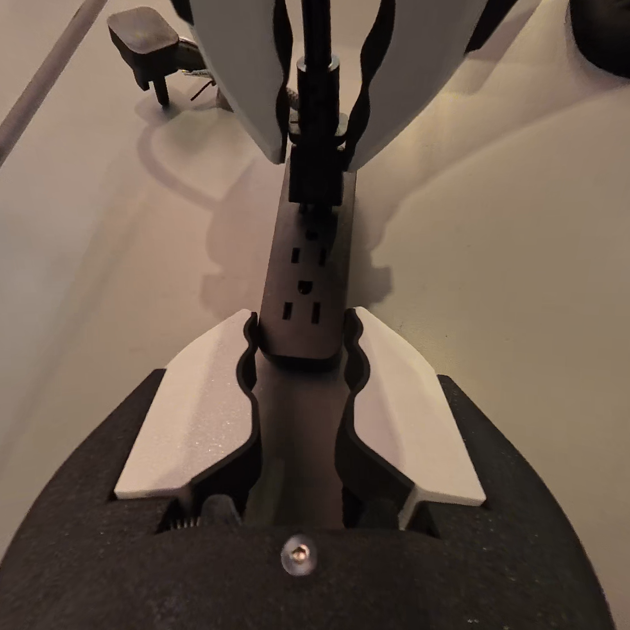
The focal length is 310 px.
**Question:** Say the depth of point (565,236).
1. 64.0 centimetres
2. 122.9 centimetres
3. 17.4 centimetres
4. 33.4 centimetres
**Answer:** 3

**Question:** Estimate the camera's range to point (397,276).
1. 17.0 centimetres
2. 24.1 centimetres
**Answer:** 1

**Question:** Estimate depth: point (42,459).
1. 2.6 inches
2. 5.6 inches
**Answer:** 2

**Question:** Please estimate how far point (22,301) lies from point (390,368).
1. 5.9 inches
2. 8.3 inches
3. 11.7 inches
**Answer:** 2

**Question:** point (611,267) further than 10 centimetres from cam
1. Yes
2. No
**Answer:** 1

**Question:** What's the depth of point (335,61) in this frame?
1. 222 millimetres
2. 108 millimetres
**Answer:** 2

